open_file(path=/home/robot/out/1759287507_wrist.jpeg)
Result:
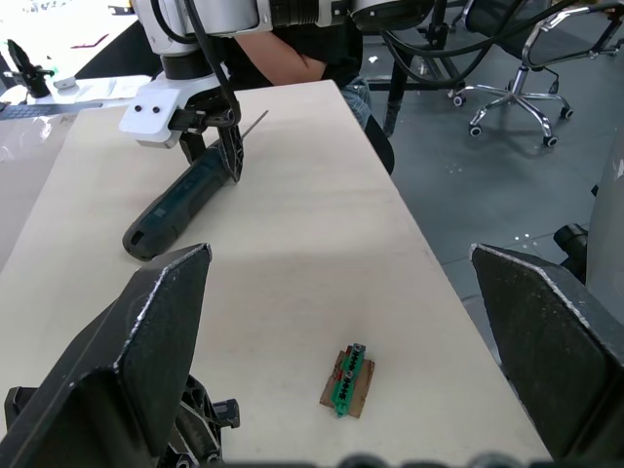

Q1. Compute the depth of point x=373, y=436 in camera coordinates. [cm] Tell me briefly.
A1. About 23.6cm from the camera.

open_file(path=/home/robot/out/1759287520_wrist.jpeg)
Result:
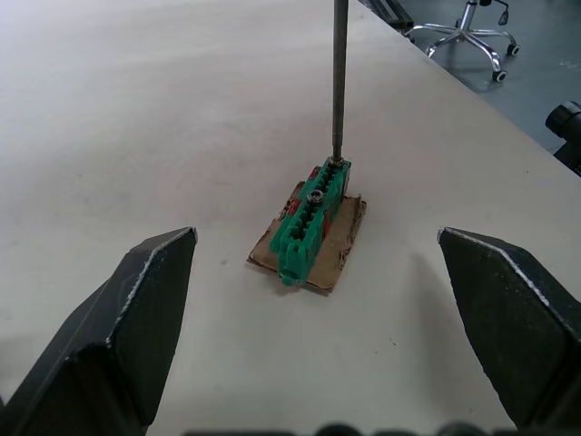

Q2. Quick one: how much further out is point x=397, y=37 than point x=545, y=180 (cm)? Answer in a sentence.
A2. Point x=397, y=37 sits 9.2cm further back.

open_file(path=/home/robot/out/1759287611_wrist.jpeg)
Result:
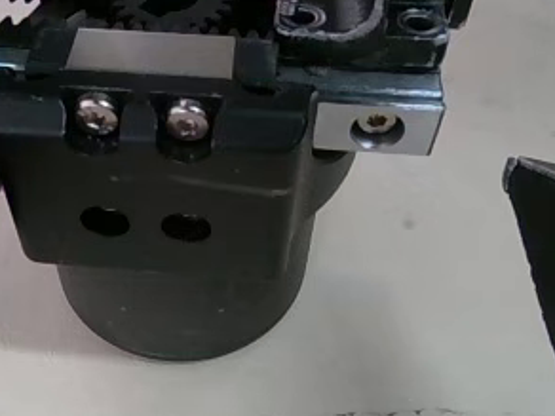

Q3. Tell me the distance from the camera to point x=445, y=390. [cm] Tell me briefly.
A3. About 13.0cm from the camera.

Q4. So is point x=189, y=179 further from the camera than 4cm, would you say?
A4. yep

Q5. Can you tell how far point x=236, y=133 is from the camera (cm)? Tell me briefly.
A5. 7.8cm from the camera.

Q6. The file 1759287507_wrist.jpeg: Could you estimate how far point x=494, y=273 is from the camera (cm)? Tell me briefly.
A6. Estimated at 8.9cm.

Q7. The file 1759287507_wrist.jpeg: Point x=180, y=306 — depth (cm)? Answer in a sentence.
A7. It's 7.8cm away.

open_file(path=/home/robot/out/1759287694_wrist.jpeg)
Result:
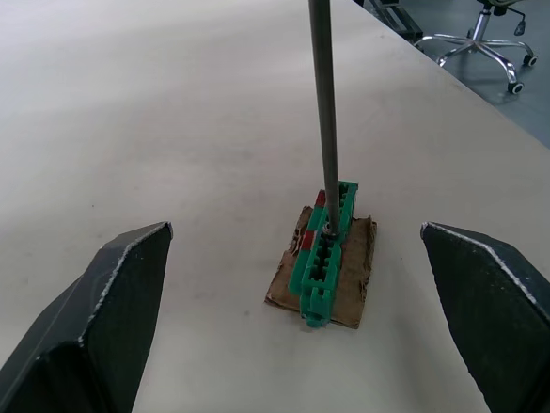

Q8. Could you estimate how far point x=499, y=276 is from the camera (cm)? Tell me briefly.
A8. Roughly 6.9cm from the viewpoint.

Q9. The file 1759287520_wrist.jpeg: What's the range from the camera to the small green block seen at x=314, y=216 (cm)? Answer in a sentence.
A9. Its depth is about 10.5cm.

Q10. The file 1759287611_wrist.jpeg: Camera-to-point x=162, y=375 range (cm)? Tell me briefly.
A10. Somewhere near 12.8cm.

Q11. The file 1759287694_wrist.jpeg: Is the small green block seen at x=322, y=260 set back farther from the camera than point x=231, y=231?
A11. nope

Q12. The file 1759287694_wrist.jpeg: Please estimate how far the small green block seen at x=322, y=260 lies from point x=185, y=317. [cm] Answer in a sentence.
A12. The distance is about 4.3cm.

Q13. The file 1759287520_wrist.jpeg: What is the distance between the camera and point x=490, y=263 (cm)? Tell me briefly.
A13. 7.6cm.

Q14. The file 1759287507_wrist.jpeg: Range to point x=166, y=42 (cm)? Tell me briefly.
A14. Roughly 31.3cm from the viewpoint.

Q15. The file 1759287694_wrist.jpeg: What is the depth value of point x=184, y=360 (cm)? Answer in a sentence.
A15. Its depth is about 9.7cm.

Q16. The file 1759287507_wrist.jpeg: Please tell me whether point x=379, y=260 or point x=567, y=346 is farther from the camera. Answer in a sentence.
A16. Point x=379, y=260 lies farther out.

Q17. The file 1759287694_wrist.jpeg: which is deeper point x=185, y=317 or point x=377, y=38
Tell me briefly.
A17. Probably point x=377, y=38.

